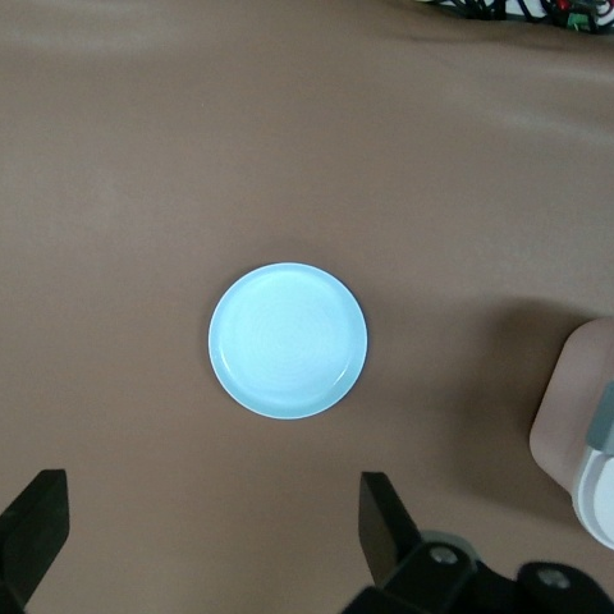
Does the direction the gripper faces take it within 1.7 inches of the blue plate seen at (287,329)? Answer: no
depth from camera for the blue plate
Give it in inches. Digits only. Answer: 23.4
